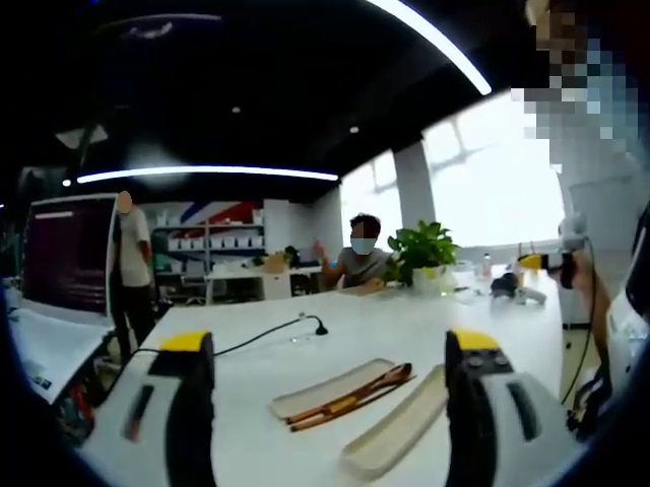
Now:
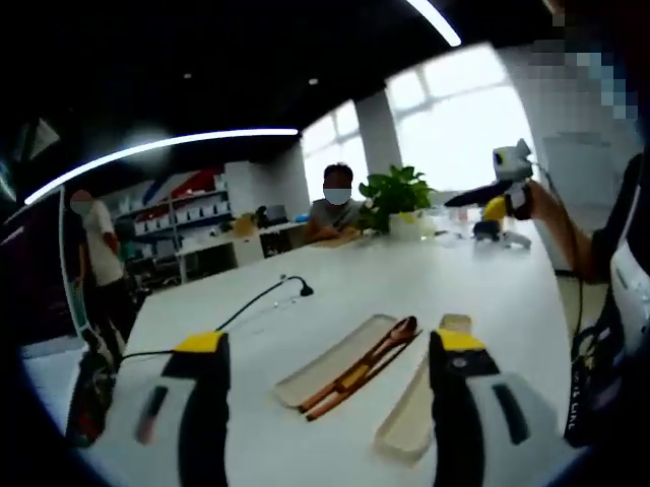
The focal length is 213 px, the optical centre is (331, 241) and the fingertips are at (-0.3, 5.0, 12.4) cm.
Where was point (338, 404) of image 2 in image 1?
[322, 423]
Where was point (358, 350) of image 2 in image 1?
[352, 385]
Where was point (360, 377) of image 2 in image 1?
[346, 406]
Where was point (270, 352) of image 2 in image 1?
[275, 375]
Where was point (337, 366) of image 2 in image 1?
[330, 394]
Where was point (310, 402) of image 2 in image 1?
[297, 417]
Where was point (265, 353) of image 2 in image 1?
[270, 375]
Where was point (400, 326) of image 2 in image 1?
[396, 369]
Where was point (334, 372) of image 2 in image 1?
[326, 399]
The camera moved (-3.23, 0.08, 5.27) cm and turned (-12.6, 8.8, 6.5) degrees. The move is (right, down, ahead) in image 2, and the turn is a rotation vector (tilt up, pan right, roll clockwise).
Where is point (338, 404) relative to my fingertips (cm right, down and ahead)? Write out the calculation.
Same point in image 1: (322, 423)
Lens distortion: too large to triangulate
Estimated depth: about 20.0 cm
Right of the camera: about 0.8 cm
Down from the camera: about 19.6 cm
Offset = (right, down, depth) - fingertips = (0.8, 19.6, 20.0) - (-0.3, 5.0, 12.4) = (1.1, 14.6, 7.6) cm
Between the fingers? no
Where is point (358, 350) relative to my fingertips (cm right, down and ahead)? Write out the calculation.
Same point in image 1: (352, 385)
Lens distortion: too large to triangulate
Estimated depth: about 30.2 cm
Right of the camera: about 4.1 cm
Down from the camera: about 17.2 cm
Offset = (right, down, depth) - fingertips = (4.1, 17.2, 30.2) - (-0.3, 5.0, 12.4) = (4.4, 12.2, 17.8) cm
Between the fingers? no
